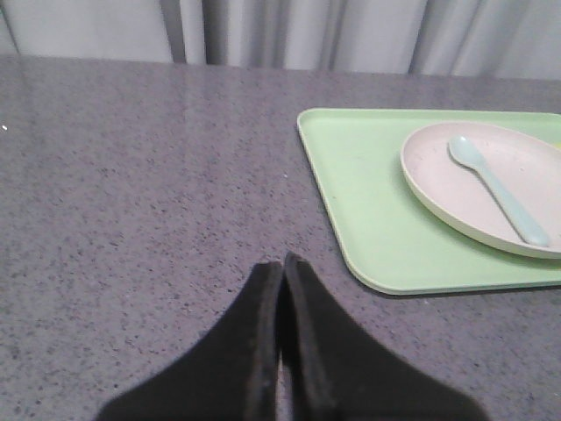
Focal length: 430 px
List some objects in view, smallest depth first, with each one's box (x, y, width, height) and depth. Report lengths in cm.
1. green tray: [297, 109, 264, 186], 36.7 cm
2. pink plate: [401, 121, 160, 138], 46.5 cm
3. light blue spoon: [448, 136, 102, 110], 46.8 cm

